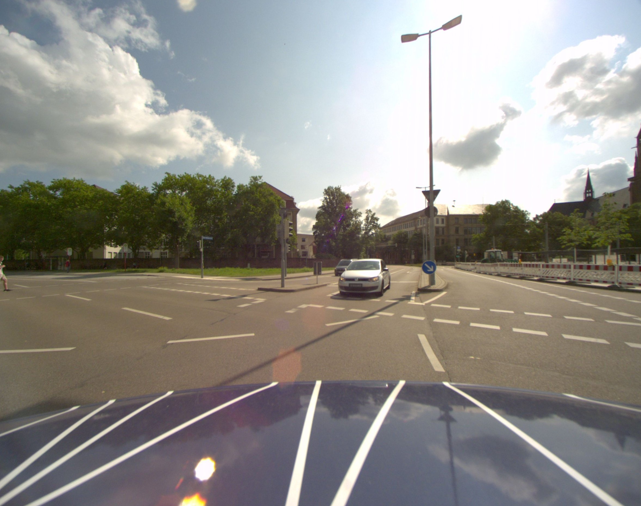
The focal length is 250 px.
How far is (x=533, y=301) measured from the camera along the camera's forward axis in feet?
28.1

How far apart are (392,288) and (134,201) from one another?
5339 cm

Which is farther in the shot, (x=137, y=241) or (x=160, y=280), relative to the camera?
(x=137, y=241)

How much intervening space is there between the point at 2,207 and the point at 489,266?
7911 cm

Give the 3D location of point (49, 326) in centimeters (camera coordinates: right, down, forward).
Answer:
(-690, 188, 621)

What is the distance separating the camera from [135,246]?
4969 cm

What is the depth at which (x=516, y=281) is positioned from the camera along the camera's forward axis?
16.7m

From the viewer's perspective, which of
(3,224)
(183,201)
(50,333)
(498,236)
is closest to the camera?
(50,333)

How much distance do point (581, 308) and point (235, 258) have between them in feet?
164

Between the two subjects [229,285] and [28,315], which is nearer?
[28,315]

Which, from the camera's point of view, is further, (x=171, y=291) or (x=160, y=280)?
(x=160, y=280)

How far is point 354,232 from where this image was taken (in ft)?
202

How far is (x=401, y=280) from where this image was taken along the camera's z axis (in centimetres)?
1760

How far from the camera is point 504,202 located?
77.7m

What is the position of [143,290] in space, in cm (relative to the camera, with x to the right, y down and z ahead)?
(-936, 200, 1299)

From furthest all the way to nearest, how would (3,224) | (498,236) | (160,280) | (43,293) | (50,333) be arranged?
(498,236) > (3,224) > (160,280) > (43,293) > (50,333)

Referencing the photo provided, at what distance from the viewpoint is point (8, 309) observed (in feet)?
28.1

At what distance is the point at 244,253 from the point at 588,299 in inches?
2440

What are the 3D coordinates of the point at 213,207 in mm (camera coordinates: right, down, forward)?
(-20136, -8388, 46288)

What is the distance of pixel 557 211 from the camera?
76.3 metres

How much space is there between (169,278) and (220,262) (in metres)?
30.9

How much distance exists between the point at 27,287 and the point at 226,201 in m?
35.5

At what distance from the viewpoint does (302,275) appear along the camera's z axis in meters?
27.1
